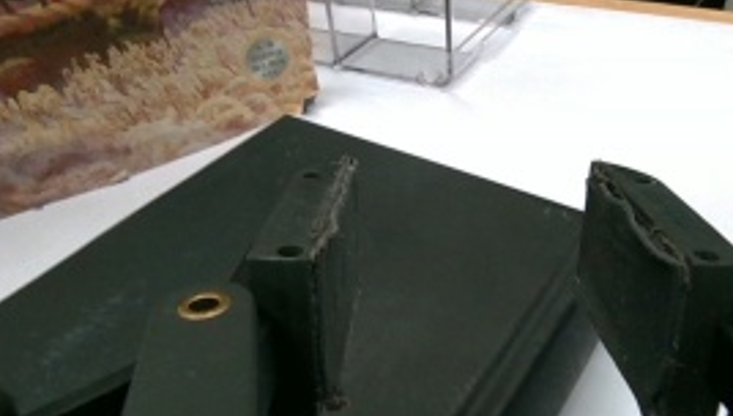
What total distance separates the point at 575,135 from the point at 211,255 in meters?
0.187

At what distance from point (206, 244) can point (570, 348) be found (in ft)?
0.383

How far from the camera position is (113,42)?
0.884 feet

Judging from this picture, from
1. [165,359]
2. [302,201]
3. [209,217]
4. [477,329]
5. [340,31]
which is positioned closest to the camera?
[165,359]

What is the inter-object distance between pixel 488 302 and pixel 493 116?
0.169 m

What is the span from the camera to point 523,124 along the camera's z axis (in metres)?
0.301

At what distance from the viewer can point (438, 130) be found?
305mm

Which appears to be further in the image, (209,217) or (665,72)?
(665,72)

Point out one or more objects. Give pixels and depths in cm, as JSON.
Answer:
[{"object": "cover", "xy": [425, 288], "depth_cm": 16.9}]

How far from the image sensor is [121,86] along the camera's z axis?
0.280m

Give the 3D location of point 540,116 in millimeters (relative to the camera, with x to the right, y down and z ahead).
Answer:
(92, -48, 305)

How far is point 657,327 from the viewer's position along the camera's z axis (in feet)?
0.252

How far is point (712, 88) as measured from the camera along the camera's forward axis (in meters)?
0.307

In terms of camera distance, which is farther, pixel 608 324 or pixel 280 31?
pixel 280 31

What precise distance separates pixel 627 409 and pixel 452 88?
0.697 feet

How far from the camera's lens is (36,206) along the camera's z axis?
11.46 inches

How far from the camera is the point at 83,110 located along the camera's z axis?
27.8cm

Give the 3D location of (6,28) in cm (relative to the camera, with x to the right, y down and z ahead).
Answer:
(-14.3, -7.2, 24.8)
